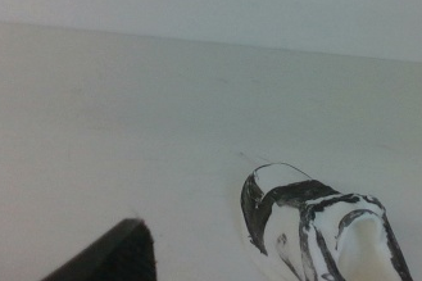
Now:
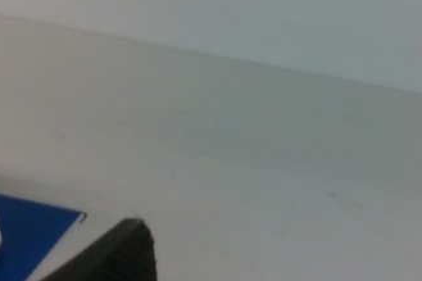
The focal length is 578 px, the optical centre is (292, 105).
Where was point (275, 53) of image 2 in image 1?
[174, 25]
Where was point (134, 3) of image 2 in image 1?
out of view
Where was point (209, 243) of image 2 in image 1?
[111, 213]
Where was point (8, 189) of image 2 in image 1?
out of view
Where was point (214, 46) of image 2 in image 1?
[109, 24]
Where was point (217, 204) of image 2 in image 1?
[118, 175]
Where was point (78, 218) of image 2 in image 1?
out of view
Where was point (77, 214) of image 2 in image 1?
out of view
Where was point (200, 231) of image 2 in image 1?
[101, 203]
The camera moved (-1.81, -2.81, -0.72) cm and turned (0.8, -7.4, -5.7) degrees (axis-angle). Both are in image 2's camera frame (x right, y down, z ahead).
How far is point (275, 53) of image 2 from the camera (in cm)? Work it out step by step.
Same point in image 1: (174, 25)
Lens distortion: small
With the camera's turn undone = (174, 25) rotated by (-0.8, 7.4, 5.7) degrees = (258, 27)
Shift in y = 27 − 53 = -26 px
Pixels from centre = 27 − 105 = -78 px
Depth = (focal length × move down − pixels from centre × move ahead) / shift = (578 × (-2.81) − (-78) × (-0.72)) / (-26) = (-1624.18 − 56.16) / (-26) = -1680.34 / (-26) = 64.6 cm
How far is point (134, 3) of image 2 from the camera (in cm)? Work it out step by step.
Same point in image 1: out of view, so can't triangulate
Depth by eye ≈ 65.3 cm
